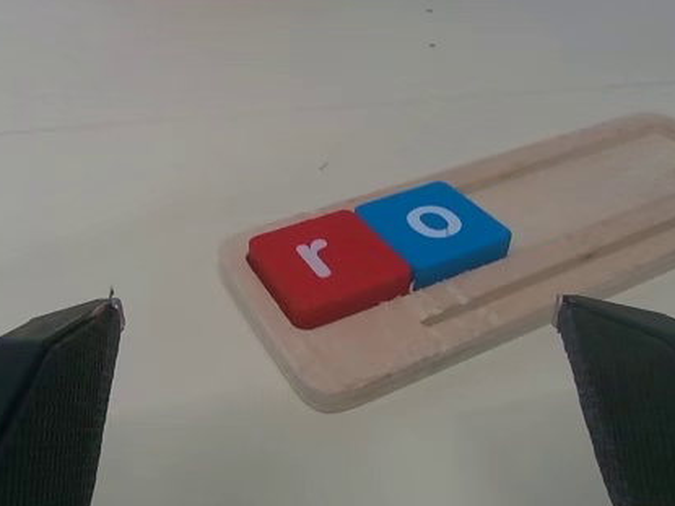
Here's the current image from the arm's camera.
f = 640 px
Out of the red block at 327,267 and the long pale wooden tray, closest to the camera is the red block.
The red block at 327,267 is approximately 3.3 cm in width.
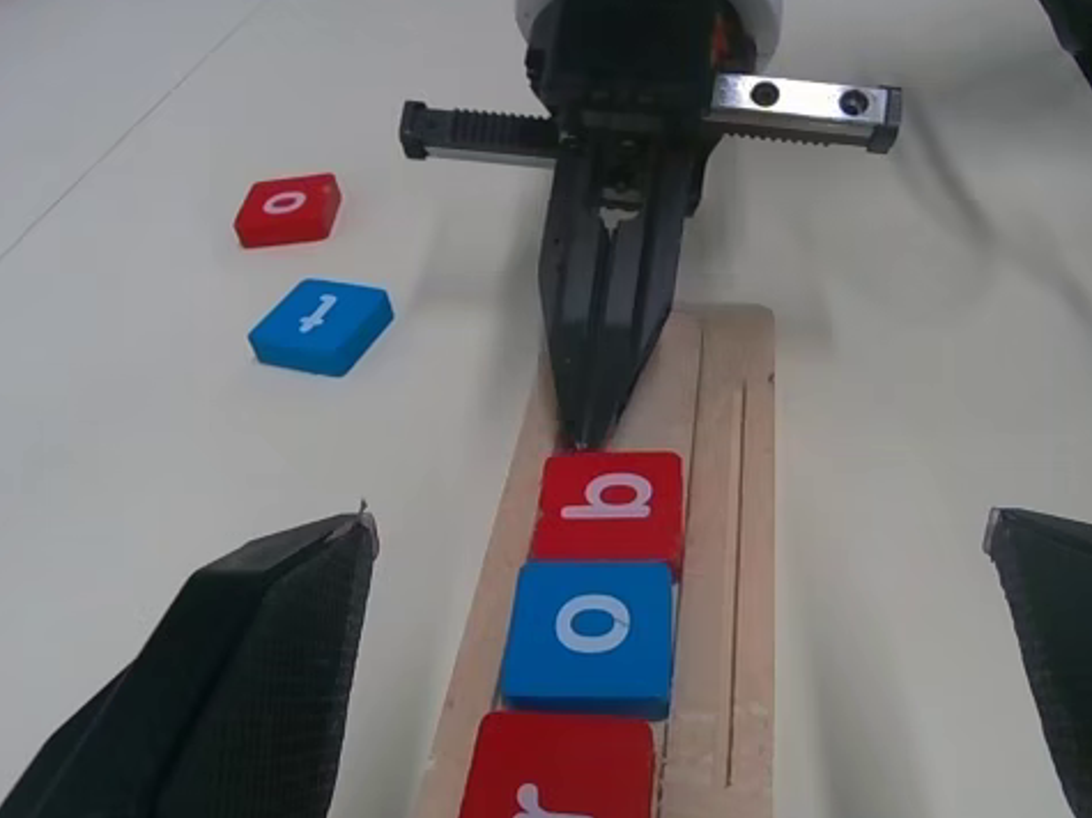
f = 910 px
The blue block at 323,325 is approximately 3.2 cm in width.
